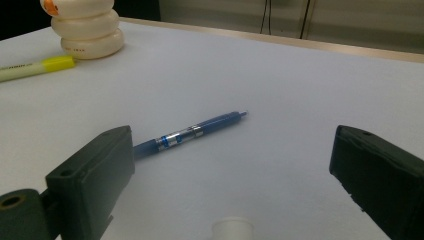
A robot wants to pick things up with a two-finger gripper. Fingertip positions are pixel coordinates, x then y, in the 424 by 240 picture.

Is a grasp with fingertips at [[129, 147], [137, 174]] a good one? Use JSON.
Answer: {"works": false, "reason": "slips"}

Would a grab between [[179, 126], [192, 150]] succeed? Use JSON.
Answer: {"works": true}

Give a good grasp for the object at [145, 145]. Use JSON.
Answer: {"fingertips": [[190, 124], [204, 143]]}

